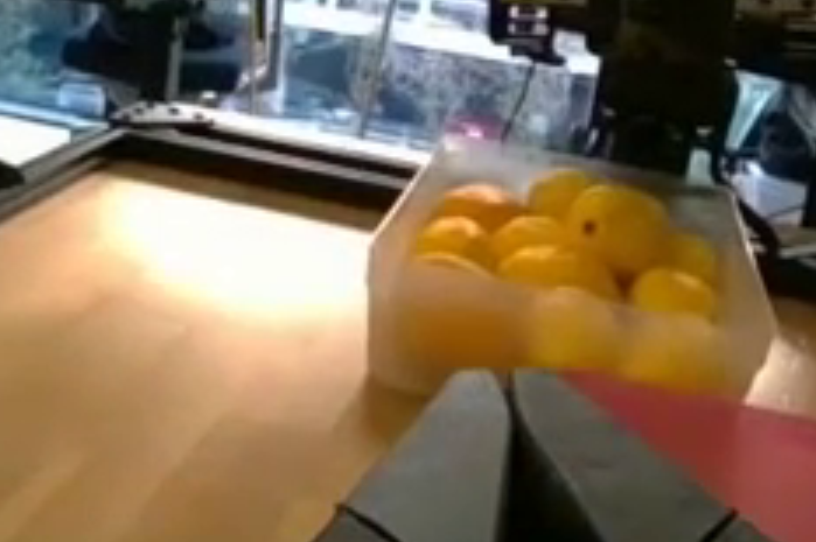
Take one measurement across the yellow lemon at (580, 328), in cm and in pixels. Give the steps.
Physical size ≈ 4.0 cm
Edges: (527, 328), (618, 328)
Apparent size = 618 - 527 = 91 px
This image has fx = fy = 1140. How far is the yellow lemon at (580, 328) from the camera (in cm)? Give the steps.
Depth = focal length × physical size / apparent size = 1140 × 4.0 / 91 = 50.1 cm
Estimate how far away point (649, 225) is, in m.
0.62
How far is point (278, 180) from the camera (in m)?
0.80
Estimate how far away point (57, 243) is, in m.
0.65
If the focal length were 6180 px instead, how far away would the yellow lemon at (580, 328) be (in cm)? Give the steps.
Depth = focal length × physical size / apparent size = 6180 × 4.0 / 91 = 271.6 cm
